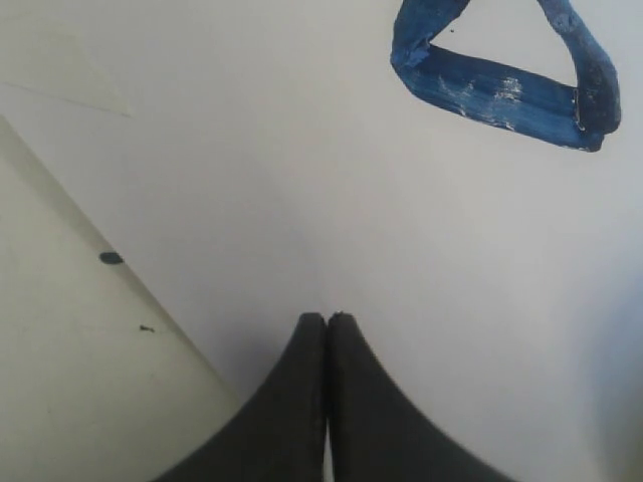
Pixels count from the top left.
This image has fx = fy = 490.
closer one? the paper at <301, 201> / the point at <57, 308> point at <57, 308>
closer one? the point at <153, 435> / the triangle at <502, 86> point at <153, 435>
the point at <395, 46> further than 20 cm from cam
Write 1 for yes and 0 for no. 0
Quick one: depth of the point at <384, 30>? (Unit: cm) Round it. 17
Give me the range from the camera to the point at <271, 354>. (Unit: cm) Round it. 13
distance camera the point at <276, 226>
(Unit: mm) 132
